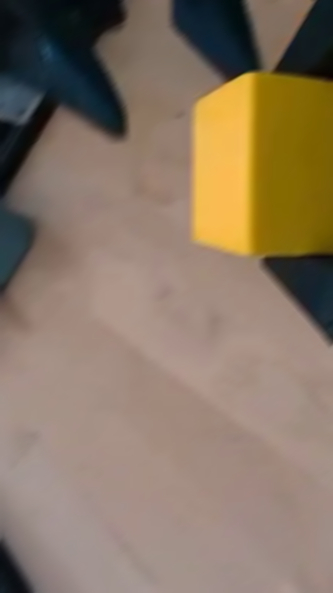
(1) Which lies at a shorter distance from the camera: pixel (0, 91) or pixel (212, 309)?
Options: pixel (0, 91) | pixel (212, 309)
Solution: pixel (212, 309)
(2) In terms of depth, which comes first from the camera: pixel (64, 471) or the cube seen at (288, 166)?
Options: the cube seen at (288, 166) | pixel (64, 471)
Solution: the cube seen at (288, 166)
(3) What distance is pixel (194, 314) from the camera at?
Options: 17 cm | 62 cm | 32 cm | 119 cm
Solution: 32 cm
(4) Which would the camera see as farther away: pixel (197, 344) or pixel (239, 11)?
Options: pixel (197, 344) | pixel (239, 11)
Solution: pixel (197, 344)
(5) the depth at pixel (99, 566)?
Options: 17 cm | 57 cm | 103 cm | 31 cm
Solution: 31 cm
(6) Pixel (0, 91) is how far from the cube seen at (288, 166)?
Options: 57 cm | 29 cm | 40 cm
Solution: 57 cm
